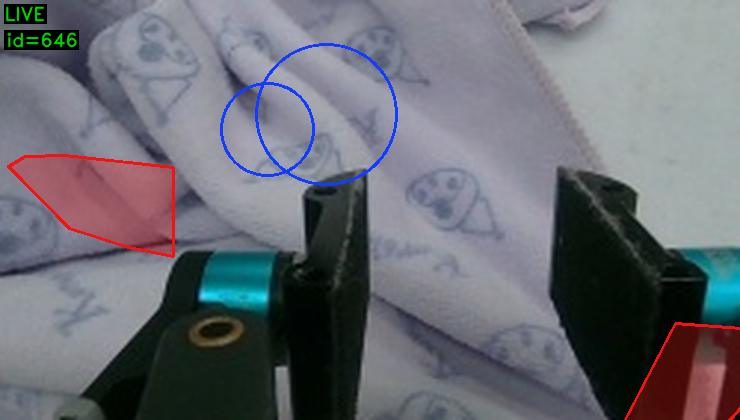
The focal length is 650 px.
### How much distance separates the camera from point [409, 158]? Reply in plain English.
Roughly 6.3 inches.

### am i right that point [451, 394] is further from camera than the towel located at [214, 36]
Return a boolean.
false

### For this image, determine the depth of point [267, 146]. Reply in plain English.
It's 6.4 inches away.

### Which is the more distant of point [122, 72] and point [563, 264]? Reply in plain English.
The farther one is point [122, 72].

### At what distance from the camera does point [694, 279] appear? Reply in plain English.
Depth: 2.8 inches.

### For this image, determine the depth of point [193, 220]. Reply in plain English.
The depth is 6.4 inches.

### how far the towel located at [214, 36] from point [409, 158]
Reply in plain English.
The distance is about 2.5 inches.

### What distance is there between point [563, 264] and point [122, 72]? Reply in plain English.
It's about 4.6 inches.

